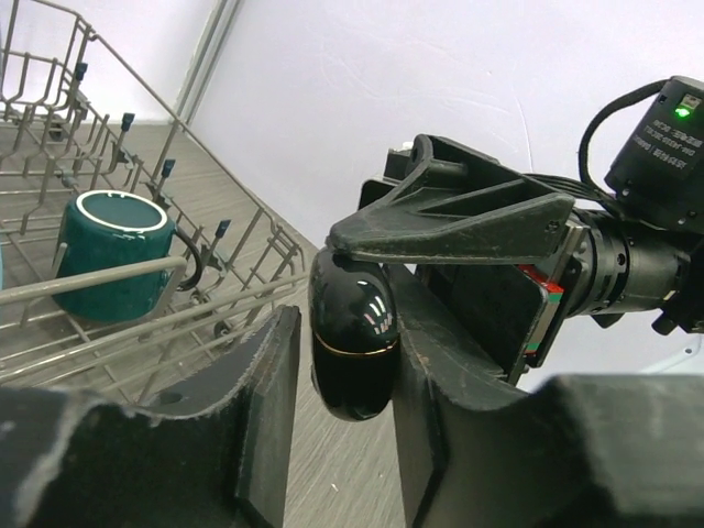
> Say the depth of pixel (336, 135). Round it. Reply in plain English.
Pixel (336, 135) is at a depth of 75 cm.
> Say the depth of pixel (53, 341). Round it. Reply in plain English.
Pixel (53, 341) is at a depth of 36 cm.
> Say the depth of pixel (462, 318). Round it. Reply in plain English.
Pixel (462, 318) is at a depth of 20 cm.
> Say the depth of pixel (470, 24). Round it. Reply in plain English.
Pixel (470, 24) is at a depth of 63 cm.
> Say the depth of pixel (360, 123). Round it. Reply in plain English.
Pixel (360, 123) is at a depth of 72 cm.
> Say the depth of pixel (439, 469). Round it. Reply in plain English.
Pixel (439, 469) is at a depth of 7 cm.
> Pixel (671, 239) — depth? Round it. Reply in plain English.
Looking through the camera, pixel (671, 239) is about 22 cm away.
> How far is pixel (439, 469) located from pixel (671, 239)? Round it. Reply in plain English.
The actual distance between pixel (439, 469) and pixel (671, 239) is close to 22 cm.
